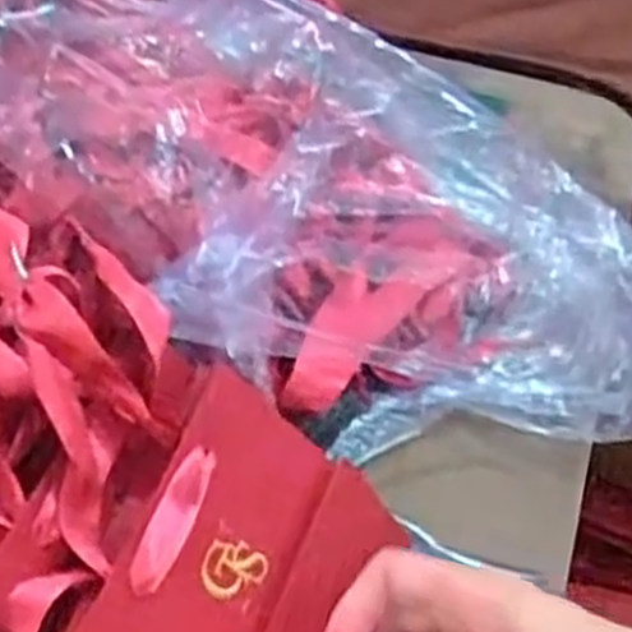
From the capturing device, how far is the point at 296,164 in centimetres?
43.6

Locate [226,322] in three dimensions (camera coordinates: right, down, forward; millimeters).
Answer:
(-39, 3, 442)

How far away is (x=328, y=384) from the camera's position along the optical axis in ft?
1.564

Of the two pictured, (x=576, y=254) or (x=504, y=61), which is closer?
(x=576, y=254)

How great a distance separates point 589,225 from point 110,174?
0.248 meters

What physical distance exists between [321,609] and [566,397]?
0.180 m

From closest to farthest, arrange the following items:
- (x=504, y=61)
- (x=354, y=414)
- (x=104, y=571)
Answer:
(x=104, y=571), (x=354, y=414), (x=504, y=61)

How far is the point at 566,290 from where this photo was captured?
0.541m

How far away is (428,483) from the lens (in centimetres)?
52.0

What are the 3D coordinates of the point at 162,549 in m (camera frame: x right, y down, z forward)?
(-0.059, 0.090, 0.389)

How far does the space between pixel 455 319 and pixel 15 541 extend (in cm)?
24.5

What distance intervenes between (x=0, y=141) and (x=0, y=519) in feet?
0.678

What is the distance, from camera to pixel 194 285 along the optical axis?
0.429 m

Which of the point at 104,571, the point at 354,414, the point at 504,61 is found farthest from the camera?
the point at 504,61

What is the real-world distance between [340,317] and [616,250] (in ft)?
0.481

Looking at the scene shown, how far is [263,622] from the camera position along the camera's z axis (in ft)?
1.352

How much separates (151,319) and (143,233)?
76 millimetres

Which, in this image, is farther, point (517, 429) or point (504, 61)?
point (504, 61)

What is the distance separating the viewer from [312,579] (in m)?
0.441

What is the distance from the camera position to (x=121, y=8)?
556mm

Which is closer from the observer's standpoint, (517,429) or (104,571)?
(104,571)

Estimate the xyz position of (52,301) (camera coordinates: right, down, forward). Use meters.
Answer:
(-0.100, -0.005, 0.378)

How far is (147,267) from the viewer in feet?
1.559
